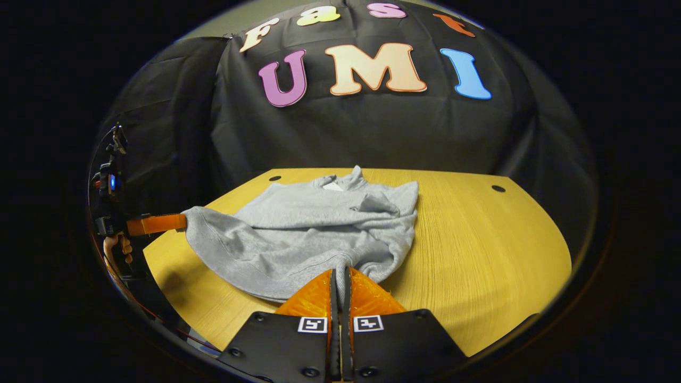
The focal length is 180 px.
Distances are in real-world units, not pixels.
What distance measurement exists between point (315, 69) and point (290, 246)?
2.393 feet

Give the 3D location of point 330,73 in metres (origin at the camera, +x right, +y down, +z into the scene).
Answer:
(-0.043, -0.553, 0.505)

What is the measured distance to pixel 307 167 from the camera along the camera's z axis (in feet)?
2.563

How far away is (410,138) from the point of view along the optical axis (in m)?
0.562

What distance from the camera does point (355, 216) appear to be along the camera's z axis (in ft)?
1.011

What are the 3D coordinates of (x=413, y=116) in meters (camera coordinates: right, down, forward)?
(0.259, -0.326, 0.516)

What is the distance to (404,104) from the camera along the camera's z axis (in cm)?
50.1

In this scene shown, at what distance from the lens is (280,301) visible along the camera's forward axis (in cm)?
16.0

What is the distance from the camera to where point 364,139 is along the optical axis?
627mm

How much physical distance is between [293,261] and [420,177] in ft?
1.653

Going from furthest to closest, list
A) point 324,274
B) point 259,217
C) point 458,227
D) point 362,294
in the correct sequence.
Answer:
1. point 259,217
2. point 458,227
3. point 324,274
4. point 362,294

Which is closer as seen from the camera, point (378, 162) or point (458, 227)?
point (458, 227)

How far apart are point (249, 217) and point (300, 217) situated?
0.488ft

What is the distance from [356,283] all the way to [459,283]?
0.183 meters

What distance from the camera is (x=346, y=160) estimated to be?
2.302 ft

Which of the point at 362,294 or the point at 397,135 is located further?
the point at 397,135

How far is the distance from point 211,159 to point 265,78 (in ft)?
2.194

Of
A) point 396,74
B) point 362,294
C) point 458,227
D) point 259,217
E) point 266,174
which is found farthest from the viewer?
point 266,174

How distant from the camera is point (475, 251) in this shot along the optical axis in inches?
8.52

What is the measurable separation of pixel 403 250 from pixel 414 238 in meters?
0.093

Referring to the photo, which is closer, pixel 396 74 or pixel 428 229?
pixel 428 229

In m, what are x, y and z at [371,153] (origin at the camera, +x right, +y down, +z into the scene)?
(0.119, -0.189, 0.650)

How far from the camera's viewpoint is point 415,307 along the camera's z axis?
6.28 inches
